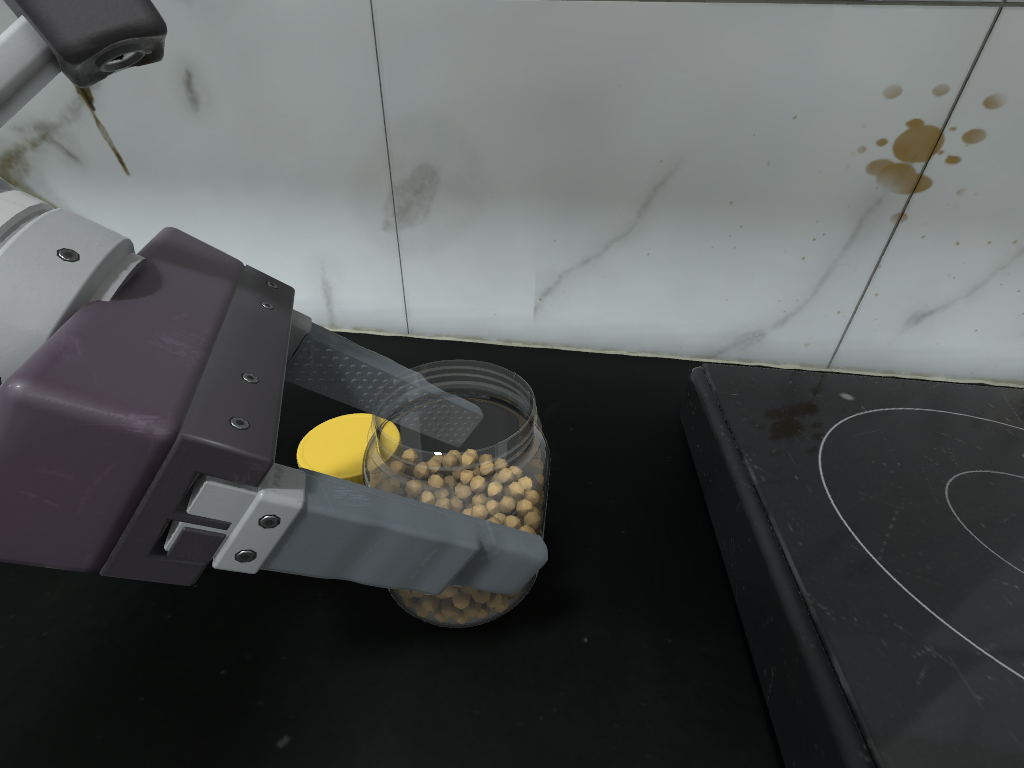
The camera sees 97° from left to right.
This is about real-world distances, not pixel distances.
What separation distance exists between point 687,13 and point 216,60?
1.265 ft

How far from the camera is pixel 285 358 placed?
145 mm

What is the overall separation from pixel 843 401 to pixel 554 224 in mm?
274

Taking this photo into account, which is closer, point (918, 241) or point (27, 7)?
point (27, 7)

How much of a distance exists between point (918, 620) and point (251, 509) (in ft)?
0.820

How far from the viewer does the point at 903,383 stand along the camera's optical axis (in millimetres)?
337

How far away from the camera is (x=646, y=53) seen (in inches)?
13.81

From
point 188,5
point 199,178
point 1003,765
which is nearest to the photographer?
point 1003,765

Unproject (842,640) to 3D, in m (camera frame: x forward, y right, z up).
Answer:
(0.178, 0.129, -0.100)

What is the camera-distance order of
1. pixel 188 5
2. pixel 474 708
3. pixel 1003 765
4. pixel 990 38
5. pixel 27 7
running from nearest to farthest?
1. pixel 27 7
2. pixel 1003 765
3. pixel 474 708
4. pixel 990 38
5. pixel 188 5

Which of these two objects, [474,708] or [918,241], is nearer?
[474,708]

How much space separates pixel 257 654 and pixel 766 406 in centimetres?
33.3

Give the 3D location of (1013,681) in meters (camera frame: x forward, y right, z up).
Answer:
(0.167, 0.184, -0.109)

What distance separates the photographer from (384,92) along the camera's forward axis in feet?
1.270

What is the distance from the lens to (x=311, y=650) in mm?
232

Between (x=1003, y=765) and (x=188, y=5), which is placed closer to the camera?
(x=1003, y=765)

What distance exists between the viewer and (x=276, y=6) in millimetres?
363

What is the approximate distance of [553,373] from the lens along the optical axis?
458 mm

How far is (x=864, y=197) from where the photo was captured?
15.19 inches

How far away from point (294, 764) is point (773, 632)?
0.709 ft

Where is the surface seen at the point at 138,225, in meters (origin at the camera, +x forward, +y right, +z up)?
(0.482, -0.396, 0.168)

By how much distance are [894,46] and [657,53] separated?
168mm

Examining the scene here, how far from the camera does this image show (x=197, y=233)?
1.572ft
